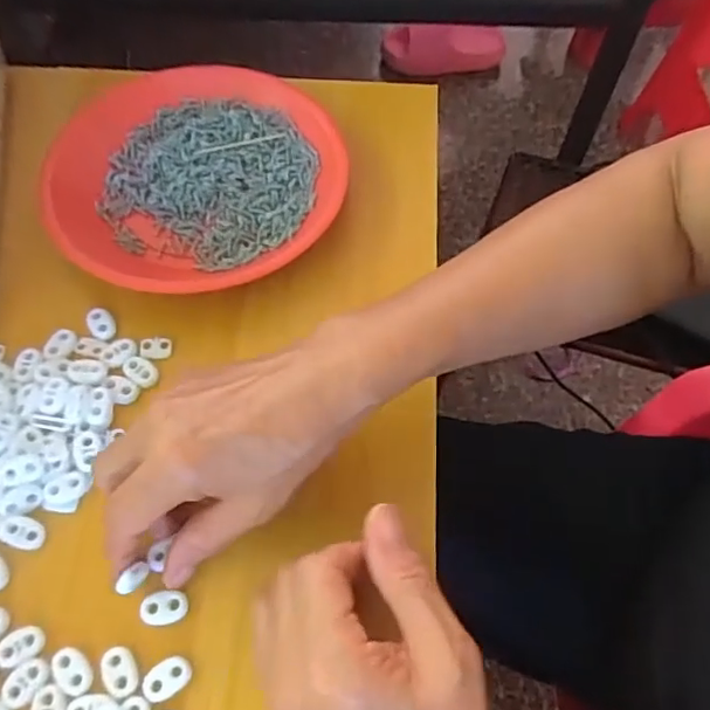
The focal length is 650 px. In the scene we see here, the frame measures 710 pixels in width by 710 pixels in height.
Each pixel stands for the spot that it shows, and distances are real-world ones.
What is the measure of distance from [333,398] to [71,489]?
0.16 metres

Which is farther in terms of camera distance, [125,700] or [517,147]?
[517,147]

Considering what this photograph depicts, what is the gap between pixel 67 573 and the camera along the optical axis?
318 millimetres

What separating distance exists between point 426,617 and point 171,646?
0.13 m

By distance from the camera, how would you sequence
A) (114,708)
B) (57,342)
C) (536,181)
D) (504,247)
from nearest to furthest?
(114,708) → (504,247) → (57,342) → (536,181)

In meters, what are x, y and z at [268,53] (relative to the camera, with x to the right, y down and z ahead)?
(-0.171, -0.591, 1.296)

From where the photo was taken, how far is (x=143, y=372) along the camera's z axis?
0.37 meters

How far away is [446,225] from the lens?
110.7 cm

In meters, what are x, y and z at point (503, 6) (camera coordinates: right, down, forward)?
(0.145, -0.340, 0.654)

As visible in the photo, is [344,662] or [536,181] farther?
[536,181]

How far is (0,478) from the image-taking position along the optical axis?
12.98 inches

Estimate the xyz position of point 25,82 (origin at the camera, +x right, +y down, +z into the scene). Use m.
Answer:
(-0.255, -0.210, 0.502)

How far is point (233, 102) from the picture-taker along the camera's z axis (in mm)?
471

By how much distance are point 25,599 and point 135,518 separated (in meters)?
0.09

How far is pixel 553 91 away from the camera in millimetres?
1273

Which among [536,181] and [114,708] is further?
[536,181]

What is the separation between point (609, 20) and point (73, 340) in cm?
58.0

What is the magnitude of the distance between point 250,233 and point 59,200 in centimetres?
12.2

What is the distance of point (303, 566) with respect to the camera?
10.57 inches

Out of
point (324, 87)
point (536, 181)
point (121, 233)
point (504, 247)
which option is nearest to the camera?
point (504, 247)

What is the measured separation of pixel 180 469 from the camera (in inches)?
10.78

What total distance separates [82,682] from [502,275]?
0.28 m

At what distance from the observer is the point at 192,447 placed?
274mm
